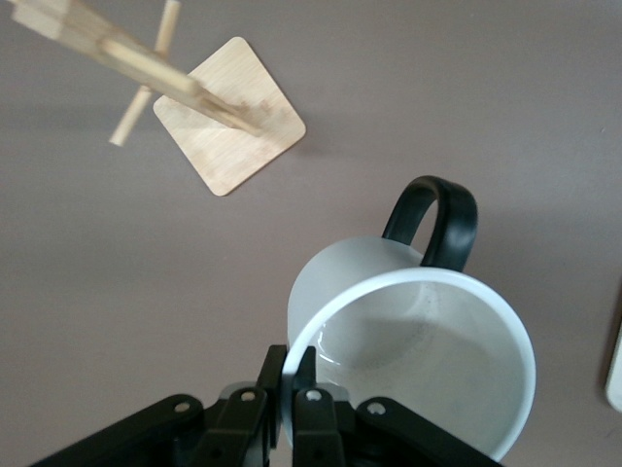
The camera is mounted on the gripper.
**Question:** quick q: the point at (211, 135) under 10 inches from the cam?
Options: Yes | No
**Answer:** No

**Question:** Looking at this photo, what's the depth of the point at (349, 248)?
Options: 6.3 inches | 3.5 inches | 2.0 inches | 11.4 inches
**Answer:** 6.3 inches

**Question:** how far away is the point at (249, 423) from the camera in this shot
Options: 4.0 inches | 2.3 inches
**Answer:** 4.0 inches

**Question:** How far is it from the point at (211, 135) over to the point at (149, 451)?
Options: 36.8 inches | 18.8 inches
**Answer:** 18.8 inches

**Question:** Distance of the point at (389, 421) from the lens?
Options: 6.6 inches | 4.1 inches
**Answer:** 4.1 inches

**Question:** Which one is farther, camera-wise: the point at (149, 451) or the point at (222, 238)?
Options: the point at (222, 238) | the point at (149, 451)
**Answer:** the point at (222, 238)

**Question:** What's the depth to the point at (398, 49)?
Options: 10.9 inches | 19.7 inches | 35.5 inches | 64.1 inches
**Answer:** 19.7 inches

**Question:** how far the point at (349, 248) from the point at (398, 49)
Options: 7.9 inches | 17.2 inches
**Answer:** 17.2 inches

